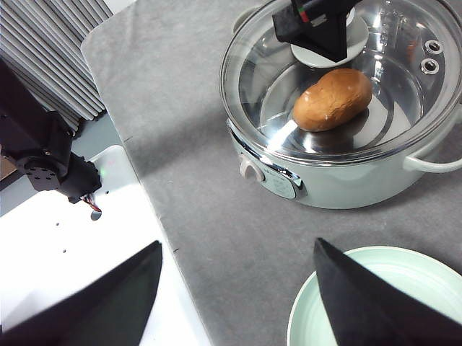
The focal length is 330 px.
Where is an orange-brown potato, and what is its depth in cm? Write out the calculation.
Pixel: (331, 99)
Edge pixels: (318, 81), (346, 122)
Span in the image = √((346 - 318)² + (122 - 81)²) = 50 px
True span ≈ 5.8 cm
Distance = focal length × true span / span in the image = 330 × 5.8 / 50 = 38.3 cm
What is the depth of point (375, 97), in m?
0.41
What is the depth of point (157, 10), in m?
0.68
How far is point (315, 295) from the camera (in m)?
0.36
